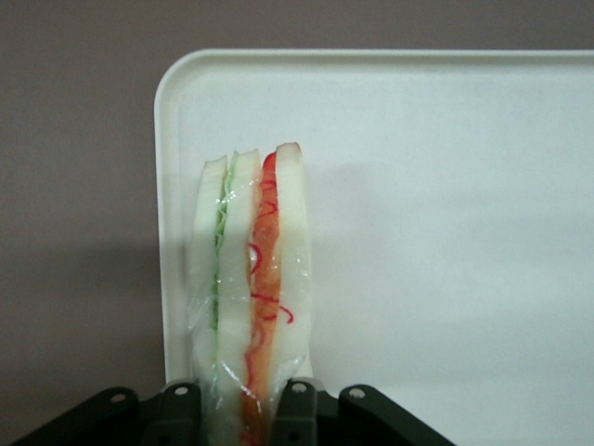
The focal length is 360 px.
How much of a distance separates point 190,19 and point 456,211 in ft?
0.673

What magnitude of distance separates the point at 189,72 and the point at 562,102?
0.771 feet

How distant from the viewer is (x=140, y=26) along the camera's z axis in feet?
0.725

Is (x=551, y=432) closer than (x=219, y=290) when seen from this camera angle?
No

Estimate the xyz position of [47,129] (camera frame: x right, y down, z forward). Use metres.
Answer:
(-0.157, -0.061, 0.224)

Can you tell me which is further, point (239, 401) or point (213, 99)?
point (213, 99)

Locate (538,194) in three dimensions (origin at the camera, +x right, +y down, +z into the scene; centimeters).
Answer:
(15.4, -2.1, 23.0)

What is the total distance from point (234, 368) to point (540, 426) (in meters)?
0.232

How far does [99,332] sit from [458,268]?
0.236 meters

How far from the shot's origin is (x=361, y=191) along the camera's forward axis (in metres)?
0.227

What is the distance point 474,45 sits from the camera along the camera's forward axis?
22.5cm

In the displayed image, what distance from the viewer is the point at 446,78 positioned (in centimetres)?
22.4

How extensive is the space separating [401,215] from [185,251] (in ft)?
0.455

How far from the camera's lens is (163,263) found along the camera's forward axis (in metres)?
0.221

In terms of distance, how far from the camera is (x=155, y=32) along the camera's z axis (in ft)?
0.727

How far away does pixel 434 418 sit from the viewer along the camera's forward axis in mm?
237

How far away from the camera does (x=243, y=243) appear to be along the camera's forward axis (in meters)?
0.141

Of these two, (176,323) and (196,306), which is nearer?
(196,306)

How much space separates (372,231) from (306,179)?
53 millimetres

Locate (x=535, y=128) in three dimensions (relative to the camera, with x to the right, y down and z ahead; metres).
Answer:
(0.150, -0.063, 0.227)

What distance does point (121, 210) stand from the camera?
0.748 feet
